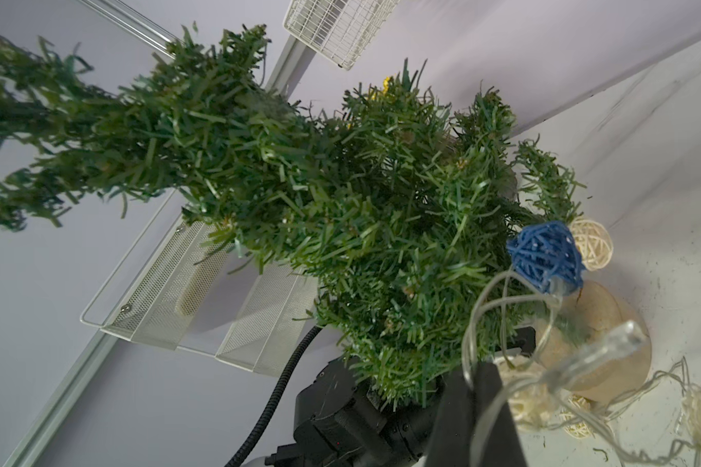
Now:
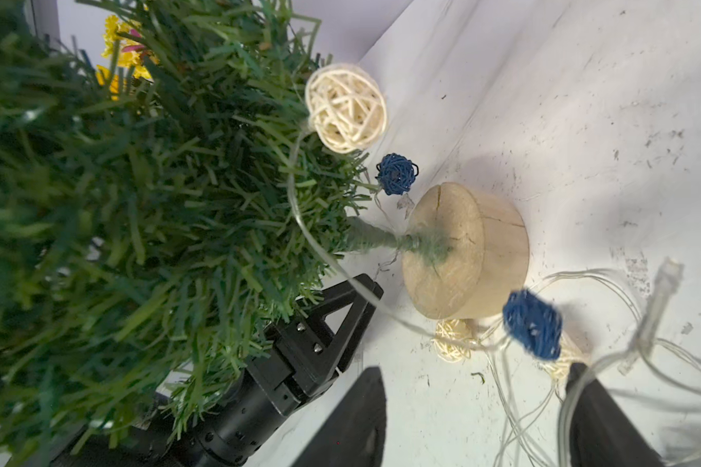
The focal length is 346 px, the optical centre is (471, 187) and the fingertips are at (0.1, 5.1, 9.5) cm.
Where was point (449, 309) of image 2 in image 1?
[583, 385]
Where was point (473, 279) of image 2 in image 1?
[606, 367]
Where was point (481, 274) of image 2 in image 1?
[614, 366]
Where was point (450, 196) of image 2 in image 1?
[592, 293]
